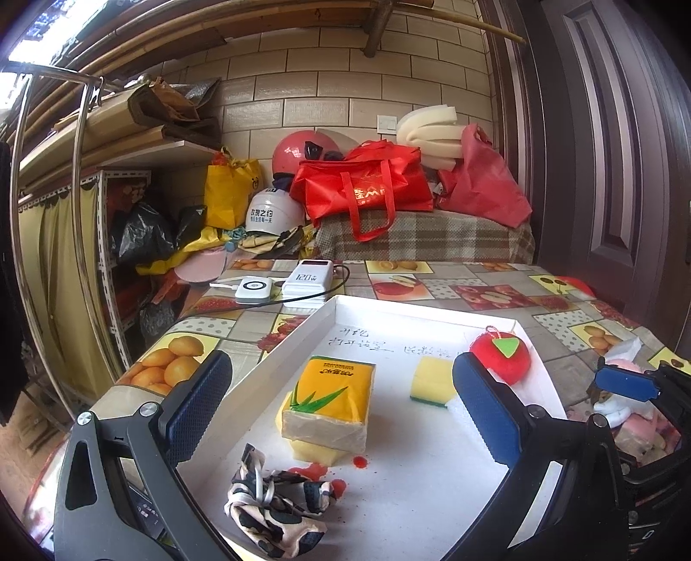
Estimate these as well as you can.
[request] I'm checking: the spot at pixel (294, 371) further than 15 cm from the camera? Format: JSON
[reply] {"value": true}
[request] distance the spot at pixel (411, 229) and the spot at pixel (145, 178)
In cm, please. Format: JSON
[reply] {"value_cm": 104.4}
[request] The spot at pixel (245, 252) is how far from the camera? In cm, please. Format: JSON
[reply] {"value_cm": 78.9}
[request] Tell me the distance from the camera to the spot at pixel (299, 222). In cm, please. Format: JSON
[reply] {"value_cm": 87.8}
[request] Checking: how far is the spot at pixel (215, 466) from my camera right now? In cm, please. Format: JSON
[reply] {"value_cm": 13.9}
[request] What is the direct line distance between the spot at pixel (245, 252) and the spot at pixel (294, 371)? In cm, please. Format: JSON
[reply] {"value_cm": 61.8}
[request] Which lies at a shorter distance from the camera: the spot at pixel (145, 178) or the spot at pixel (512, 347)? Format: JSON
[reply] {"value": "spot at pixel (512, 347)"}
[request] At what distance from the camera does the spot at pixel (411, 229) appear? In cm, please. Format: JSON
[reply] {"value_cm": 75.8}
